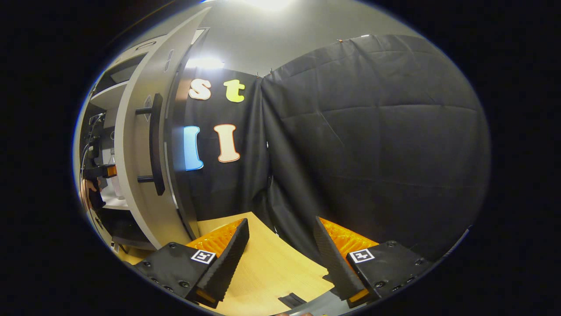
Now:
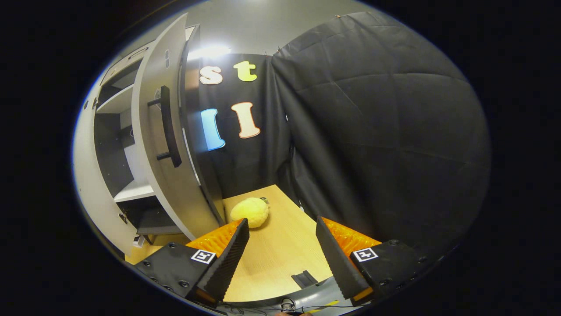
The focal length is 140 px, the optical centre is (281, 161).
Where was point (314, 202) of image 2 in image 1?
[290, 229]
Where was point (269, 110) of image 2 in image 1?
[251, 135]
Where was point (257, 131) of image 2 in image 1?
[237, 156]
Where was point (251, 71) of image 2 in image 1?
[240, 91]
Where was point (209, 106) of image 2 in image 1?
[192, 123]
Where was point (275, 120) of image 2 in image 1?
[256, 146]
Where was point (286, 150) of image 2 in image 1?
[264, 178]
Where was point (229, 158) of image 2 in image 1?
[205, 181]
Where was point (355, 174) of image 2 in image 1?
[333, 204]
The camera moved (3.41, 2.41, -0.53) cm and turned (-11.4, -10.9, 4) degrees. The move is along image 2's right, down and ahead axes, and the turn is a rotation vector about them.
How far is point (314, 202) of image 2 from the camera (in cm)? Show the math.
Match in image 1: (290, 229)
Lens distortion: too large to triangulate
Depth by eye ≈ 101.2 cm
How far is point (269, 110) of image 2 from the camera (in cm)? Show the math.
Match in image 1: (251, 135)
Lens distortion: too large to triangulate
Depth by eye ≈ 108.2 cm
